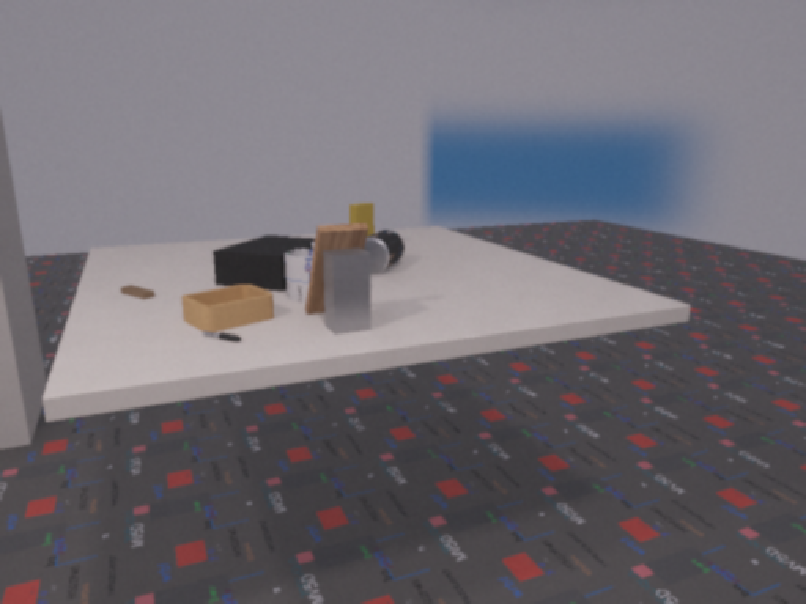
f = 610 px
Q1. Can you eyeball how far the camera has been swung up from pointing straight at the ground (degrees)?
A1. 74

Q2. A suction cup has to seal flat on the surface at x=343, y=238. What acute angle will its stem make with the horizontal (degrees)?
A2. 28

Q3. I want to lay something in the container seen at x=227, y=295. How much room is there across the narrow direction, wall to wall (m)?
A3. 0.074

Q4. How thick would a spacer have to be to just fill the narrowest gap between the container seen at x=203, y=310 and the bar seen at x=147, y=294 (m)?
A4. 0.148

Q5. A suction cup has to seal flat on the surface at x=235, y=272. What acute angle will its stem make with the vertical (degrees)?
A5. 90

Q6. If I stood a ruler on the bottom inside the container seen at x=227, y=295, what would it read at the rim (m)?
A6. 0.029

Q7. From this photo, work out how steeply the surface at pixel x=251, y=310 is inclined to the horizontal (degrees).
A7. 90

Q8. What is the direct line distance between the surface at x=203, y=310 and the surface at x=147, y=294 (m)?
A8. 0.232

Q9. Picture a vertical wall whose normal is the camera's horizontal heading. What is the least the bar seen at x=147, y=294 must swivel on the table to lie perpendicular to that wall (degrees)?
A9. 54

